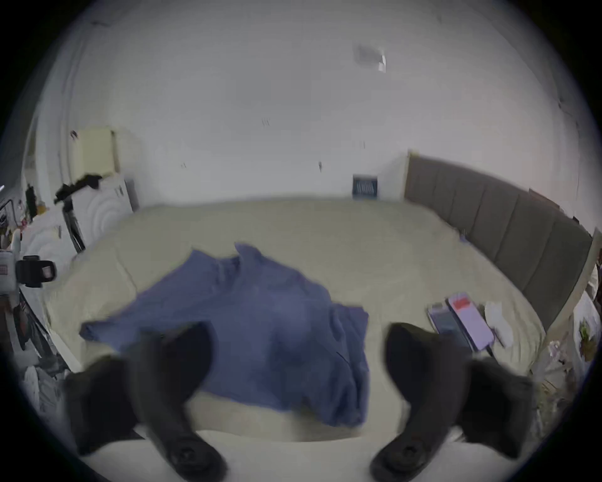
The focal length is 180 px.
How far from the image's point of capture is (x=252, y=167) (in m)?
1.06

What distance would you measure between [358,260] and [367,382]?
33.3cm

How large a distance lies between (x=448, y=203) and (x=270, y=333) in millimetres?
865

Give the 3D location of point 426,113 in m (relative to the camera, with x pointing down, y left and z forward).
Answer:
(-0.895, -0.883, 0.827)

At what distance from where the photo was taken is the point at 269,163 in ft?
3.46

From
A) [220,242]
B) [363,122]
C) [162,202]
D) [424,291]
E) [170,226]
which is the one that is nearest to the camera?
[424,291]

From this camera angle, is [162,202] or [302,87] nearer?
[302,87]

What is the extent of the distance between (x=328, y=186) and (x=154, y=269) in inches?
41.23

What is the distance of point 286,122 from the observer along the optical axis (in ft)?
3.04

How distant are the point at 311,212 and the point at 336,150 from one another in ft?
1.65

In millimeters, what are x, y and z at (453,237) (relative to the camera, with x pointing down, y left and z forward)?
(-14, -598, 530)

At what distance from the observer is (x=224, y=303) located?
340 mm

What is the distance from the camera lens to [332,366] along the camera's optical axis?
0.23 m

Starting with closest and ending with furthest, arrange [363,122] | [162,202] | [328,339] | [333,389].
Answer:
1. [333,389]
2. [328,339]
3. [363,122]
4. [162,202]

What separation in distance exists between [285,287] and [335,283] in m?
0.12

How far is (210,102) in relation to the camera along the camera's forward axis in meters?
0.83

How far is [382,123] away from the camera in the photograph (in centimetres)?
90.7

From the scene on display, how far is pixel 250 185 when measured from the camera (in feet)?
3.67

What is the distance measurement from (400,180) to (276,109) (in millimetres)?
956

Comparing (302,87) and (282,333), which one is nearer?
(282,333)

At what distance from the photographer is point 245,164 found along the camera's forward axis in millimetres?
1050

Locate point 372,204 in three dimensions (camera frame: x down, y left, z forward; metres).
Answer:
(-0.202, -0.389, 0.912)

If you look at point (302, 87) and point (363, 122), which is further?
point (363, 122)
